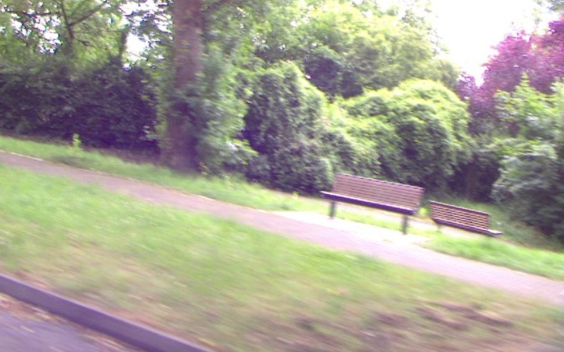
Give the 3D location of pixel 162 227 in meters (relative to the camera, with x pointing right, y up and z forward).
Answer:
(-1.45, -0.58, 8.16)

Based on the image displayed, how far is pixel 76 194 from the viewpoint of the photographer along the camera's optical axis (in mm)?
9686

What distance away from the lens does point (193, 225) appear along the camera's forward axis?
847 cm

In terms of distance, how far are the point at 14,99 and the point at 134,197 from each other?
15.2 m

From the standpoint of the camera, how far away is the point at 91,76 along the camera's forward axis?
2294 centimetres

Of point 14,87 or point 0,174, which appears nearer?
point 0,174

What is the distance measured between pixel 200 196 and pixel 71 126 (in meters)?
12.3

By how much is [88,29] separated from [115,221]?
2122cm

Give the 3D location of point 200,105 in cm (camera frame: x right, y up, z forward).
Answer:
(-189, 151, 1517)

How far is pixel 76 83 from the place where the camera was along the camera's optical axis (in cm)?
2335

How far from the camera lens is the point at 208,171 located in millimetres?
15873

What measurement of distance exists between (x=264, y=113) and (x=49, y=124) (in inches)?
304

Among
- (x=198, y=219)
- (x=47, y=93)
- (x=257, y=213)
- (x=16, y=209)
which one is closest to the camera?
(x=16, y=209)

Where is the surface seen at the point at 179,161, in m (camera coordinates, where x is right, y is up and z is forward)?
(-2.39, 0.34, 15.65)

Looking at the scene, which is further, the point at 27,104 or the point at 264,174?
the point at 27,104

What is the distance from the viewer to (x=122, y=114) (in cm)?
2256

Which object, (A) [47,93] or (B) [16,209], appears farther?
(A) [47,93]

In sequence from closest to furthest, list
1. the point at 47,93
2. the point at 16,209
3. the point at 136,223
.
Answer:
the point at 16,209
the point at 136,223
the point at 47,93

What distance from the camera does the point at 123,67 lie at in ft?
77.2

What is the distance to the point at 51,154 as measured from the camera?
15110 mm

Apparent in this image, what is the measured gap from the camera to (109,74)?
22.7 m

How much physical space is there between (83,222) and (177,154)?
27.0 feet

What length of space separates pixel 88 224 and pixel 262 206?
5425mm
